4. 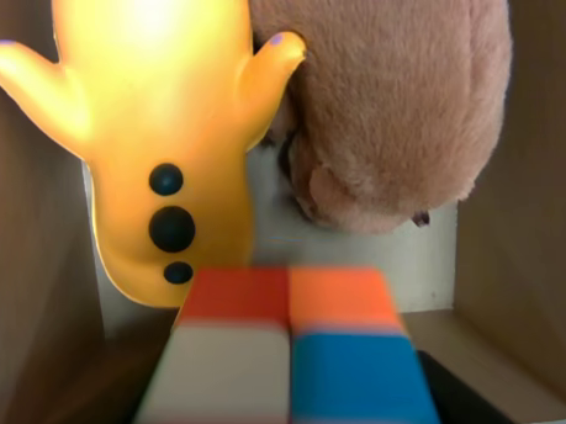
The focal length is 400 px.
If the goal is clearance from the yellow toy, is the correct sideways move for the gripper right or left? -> Right.
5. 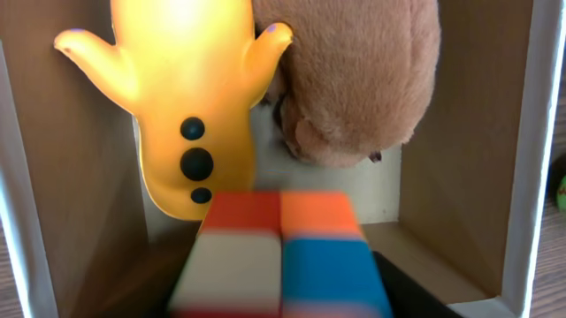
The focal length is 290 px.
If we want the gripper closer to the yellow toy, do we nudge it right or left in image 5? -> Left.
